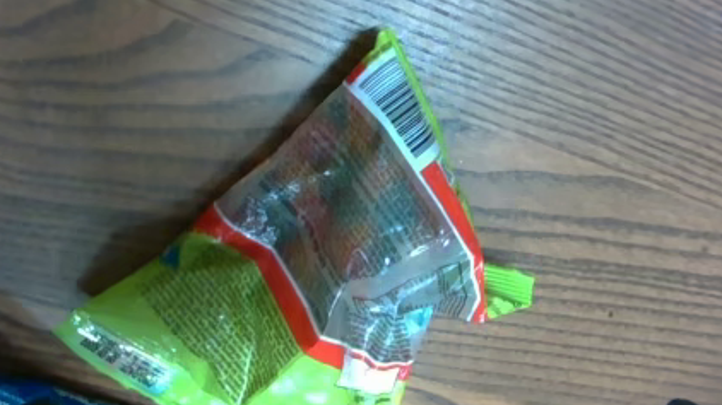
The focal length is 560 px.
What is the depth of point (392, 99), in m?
0.185
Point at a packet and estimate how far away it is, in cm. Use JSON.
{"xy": [260, 328], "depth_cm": 20.2}
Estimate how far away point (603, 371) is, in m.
0.281
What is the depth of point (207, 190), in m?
0.218
